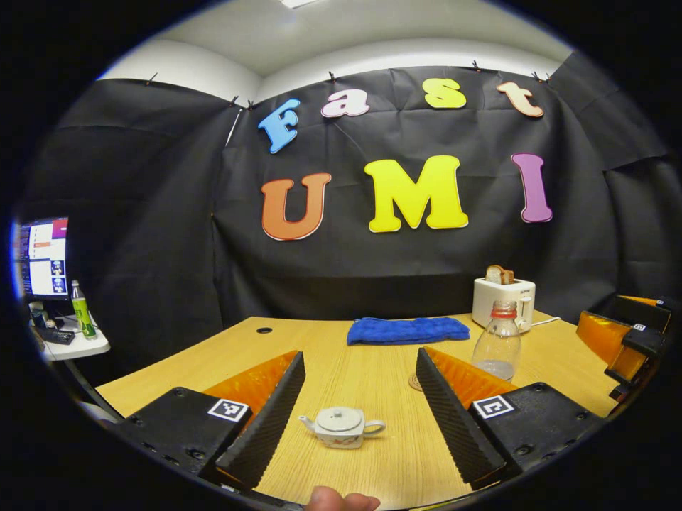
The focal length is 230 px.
Operator: Compare the wooden table @ (372, 376) with the white toaster @ (485, 301): which one is closer to the camera?
Robot: The wooden table.
Operator: What distance is there between the wooden table @ (372, 376) and the white toaster @ (485, 301) (centimeters)?
Robot: 39.2 centimetres.
Operator: Determine whether the blue cloth @ (407, 331) is positioned farther from the camera than the small white teapot @ (341, 427).
Robot: Yes.
Operator: What's the depth of the surface at (355, 115) in this frame (centimeters)?
Robot: 81.1 centimetres.
